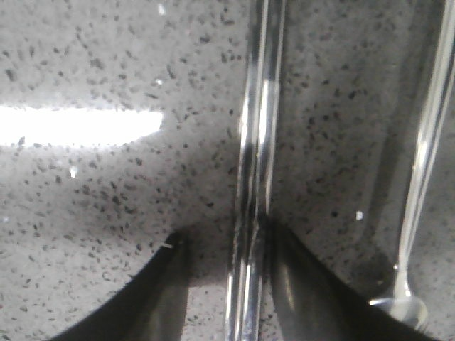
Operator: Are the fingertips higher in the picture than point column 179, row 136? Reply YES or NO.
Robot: NO
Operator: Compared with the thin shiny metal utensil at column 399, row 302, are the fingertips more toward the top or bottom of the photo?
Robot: top
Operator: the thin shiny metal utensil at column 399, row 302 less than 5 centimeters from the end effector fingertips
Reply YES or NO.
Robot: NO
